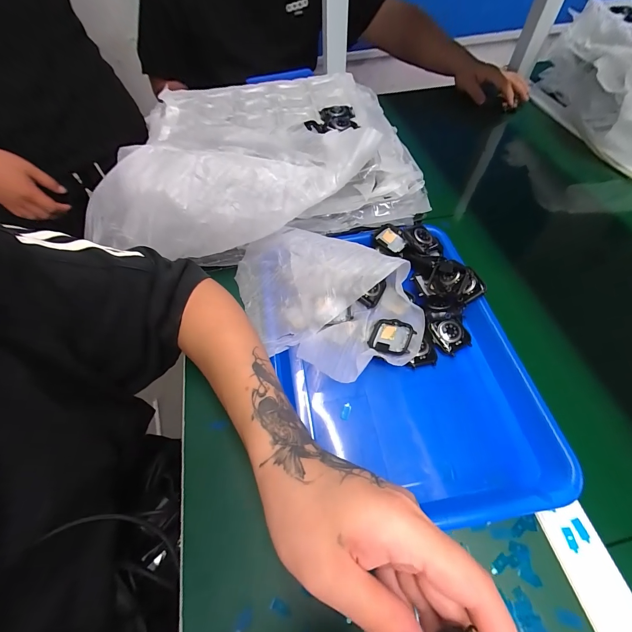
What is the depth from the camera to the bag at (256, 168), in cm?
44.0
